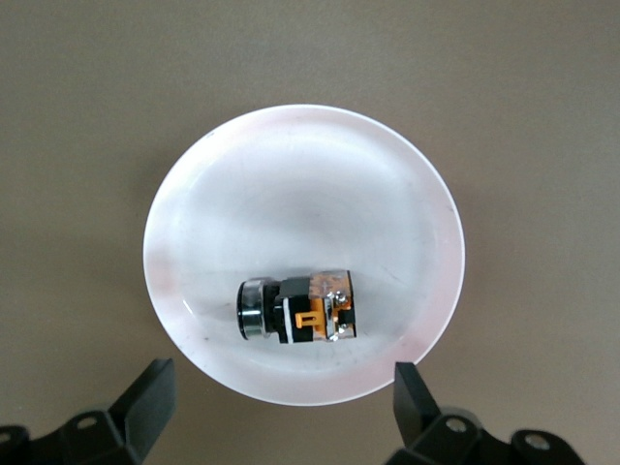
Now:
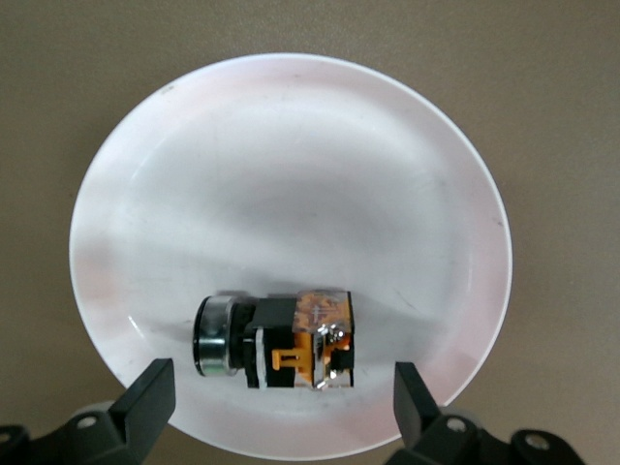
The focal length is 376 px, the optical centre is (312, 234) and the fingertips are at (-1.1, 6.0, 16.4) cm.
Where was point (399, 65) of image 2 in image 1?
[371, 103]
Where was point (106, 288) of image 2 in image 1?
[167, 282]
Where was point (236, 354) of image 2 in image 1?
[269, 320]
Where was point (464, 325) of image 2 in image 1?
[436, 289]
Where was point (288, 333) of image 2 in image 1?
[305, 300]
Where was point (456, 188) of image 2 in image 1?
[419, 187]
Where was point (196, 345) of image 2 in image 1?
[240, 316]
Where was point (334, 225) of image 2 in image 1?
[333, 221]
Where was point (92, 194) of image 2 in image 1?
[156, 214]
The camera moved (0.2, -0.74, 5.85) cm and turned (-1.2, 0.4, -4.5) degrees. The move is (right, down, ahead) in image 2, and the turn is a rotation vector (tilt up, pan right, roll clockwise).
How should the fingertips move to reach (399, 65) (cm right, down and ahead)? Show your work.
Same point in image 1: (371, 103)
Lens distortion: small
With the camera's turn undone = (371, 103) rotated by (1.2, -0.4, 4.5) degrees = (379, 99)
Shift in y = 99 − 65 = 34 px
Pixels from centre = 99 − 234 = -135 px
Depth = (focal length × move down − pixels from centre × move ahead) ÷ shift = (376 × (-0.74) − (-135) × 5.85) ÷ 34 = (-278.24 − (-789.75)) ÷ 34 = 511.51 ÷ 34 = 15.0 cm
Right of the camera = (x − centre x) × depth ÷ focal length = (399 − 312) × 15.0 ÷ 376 = 3.5 cm
Down from the camera = (y − centre y) × depth ÷ focal length = (65 − 234) × 15.0 ÷ 376 = -6.7 cm
Offset = (right, down, depth) − fingertips = (3.5, -6.7, 15.0) − (-1.1, 6.0, 16.4) = (4.6, -12.7, -1.4) cm
Would closing now pinch that exact spot? no
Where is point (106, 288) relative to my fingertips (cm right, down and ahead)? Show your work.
Same point in image 1: (167, 282)
Lens distortion: small
With the camera's turn undone = (167, 282) rotated by (1.2, -0.4, 4.5) degrees = (161, 263)
Shift in x = 161 − 106 = 55 px
Pixels from centre = 161 − 312 = -151 px
Depth = (focal length × move right − pixels from centre × move ahead) ÷ shift = (376 × 0.2 − (-151) × 5.85) ÷ 55 = (75.2 − (-883.35)) ÷ 55 = 958.55 ÷ 55 = 17.4 cm
Right of the camera = (x − centre x) × depth ÷ focal length = (106 − 312) × 17.4 ÷ 376 = -9.5 cm
Down from the camera = (y − centre y) × depth ÷ focal length = (288 − 234) × 17.4 ÷ 376 = 2.5 cm
Offset = (right, down, depth) − fingertips = (-9.5, 2.5, 17.4) − (-1.1, 6.0, 16.4) = (-8.4, -3.5, 1.0) cm
Would closing now pinch that exact spot? no
